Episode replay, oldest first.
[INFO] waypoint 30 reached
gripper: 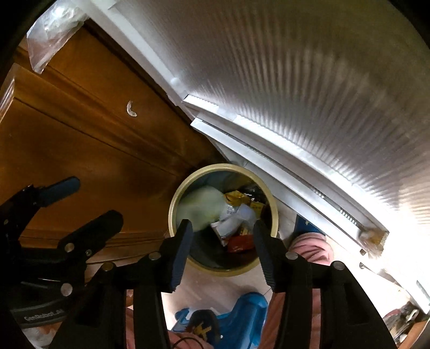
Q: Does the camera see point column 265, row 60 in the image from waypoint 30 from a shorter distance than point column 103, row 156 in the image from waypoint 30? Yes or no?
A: Yes.
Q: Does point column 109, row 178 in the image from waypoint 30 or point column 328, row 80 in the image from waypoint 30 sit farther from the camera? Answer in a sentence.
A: Point column 109, row 178 in the image from waypoint 30 is further away.
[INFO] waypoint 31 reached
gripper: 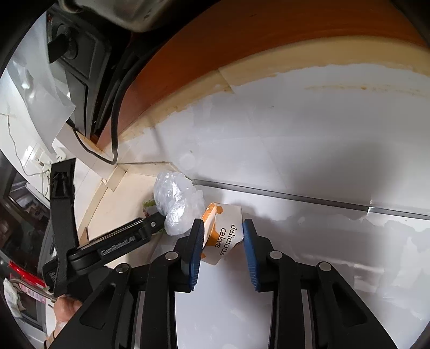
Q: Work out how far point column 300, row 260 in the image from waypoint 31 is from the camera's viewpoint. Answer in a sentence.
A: Point column 300, row 260 in the image from waypoint 31 sits about 11.6cm away.
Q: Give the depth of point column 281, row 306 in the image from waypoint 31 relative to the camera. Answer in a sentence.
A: Point column 281, row 306 in the image from waypoint 31 sits about 4.4cm away.
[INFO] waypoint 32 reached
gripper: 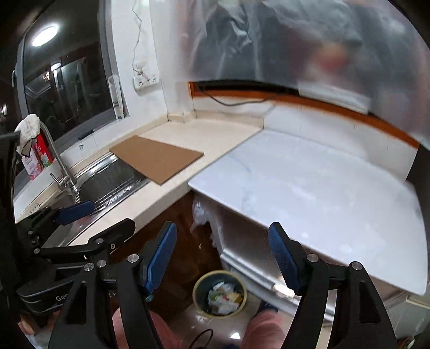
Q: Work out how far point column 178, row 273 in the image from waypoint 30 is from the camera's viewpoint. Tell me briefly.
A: 7.5cm or so.
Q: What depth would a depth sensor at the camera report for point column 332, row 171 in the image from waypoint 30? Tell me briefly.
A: Depth: 13.1cm.
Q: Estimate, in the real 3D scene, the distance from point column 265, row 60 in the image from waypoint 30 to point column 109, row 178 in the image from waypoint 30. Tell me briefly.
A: 28.8cm
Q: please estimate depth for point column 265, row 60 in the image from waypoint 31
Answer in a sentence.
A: It's roughly 6.7cm from the lens.
